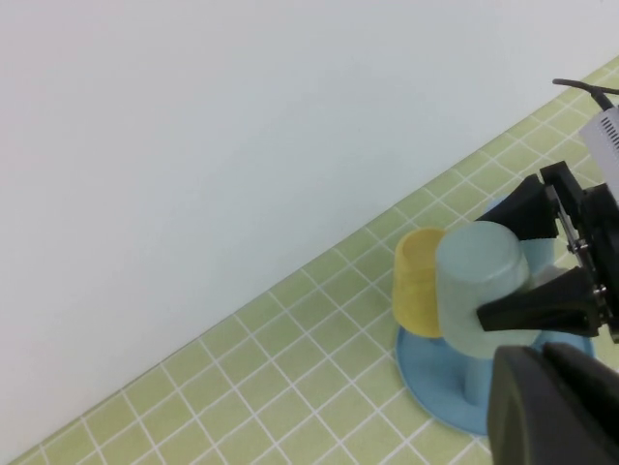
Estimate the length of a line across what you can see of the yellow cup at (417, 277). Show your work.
True span: about 9.7 cm
Opposite edges: (415, 335), (420, 229)
Apparent span = sqrt((420 - 415)^2 + (335 - 229)^2) = 106 px
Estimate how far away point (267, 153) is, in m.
0.53
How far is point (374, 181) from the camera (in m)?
0.65
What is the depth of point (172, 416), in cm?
58.2
